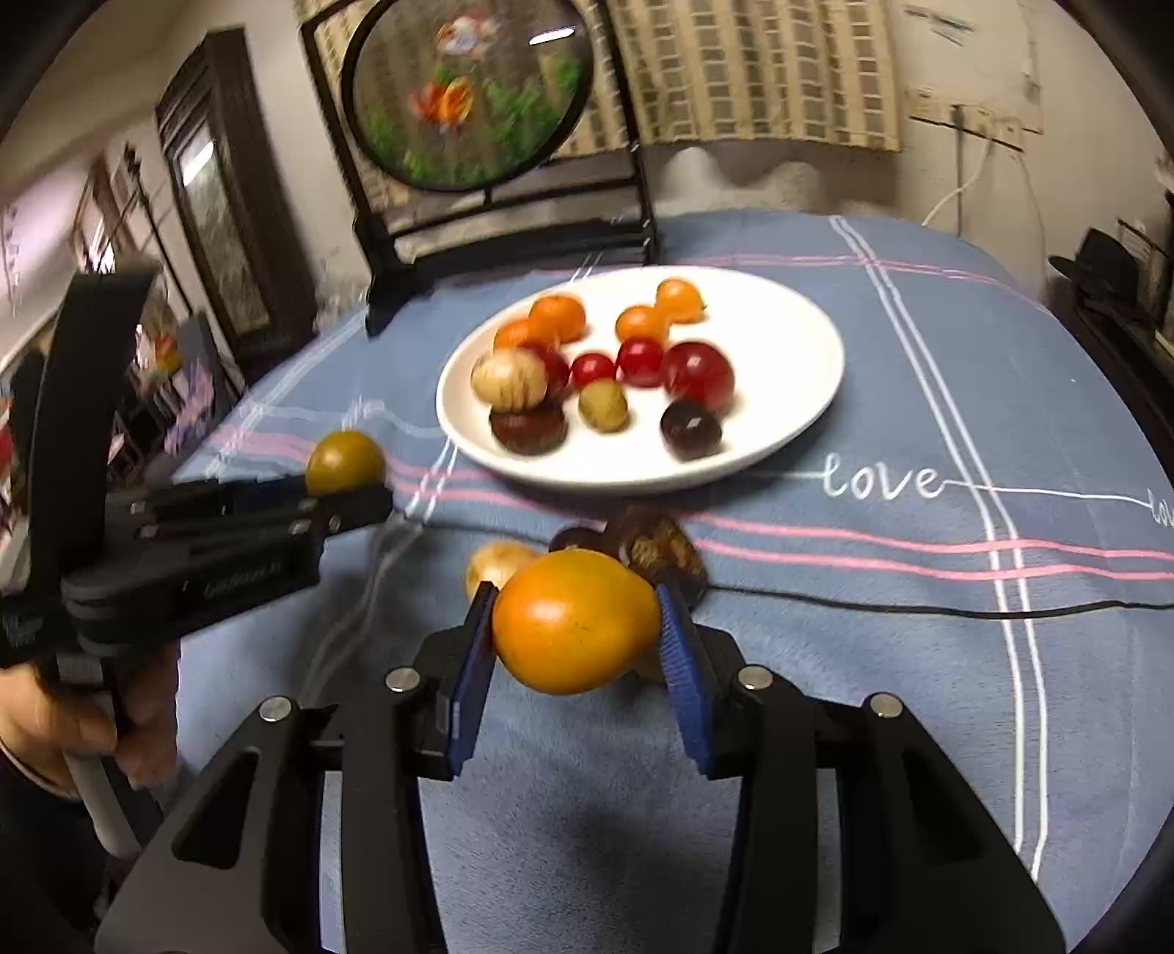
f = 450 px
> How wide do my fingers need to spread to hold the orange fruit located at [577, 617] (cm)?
4 centimetres
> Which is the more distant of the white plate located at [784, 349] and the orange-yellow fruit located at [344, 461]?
the white plate
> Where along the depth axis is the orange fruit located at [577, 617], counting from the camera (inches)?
4 inches
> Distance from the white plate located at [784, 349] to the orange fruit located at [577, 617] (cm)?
24 centimetres
